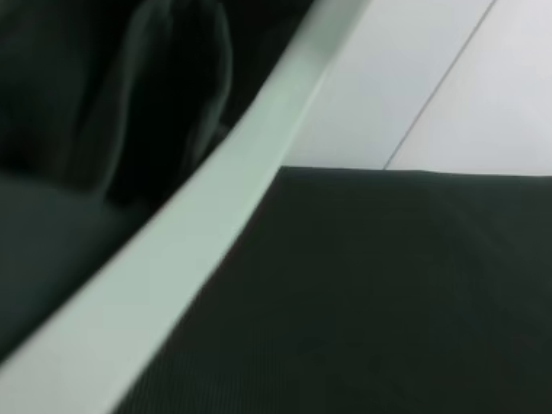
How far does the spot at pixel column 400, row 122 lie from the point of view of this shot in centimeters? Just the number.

64.6

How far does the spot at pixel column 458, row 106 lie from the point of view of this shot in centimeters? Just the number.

68.2

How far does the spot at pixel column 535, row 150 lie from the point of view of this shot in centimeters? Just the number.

80.7

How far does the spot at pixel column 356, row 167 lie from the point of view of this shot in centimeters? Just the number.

65.1

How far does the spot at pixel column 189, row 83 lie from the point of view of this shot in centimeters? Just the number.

15.7

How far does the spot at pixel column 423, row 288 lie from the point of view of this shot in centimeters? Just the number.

53.7

